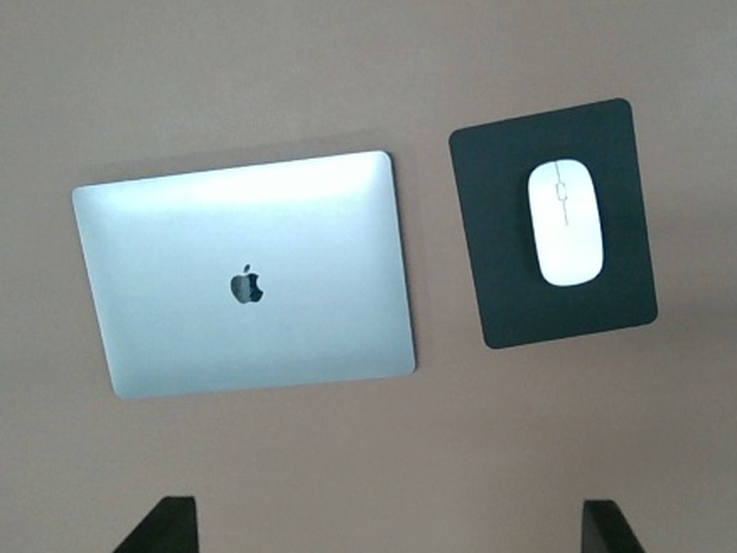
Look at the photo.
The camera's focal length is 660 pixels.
Measure the point at (365, 332) to the point at (451, 154), straight line. Use centimeters. No need to be exact.
19
In this picture, how far from the camera is the point at (655, 397)? Use centimeters. No need to be exact.
61
is the point at (451, 154) closer than 90 cm to the camera
Write 1 for yes and 0 for no.
1
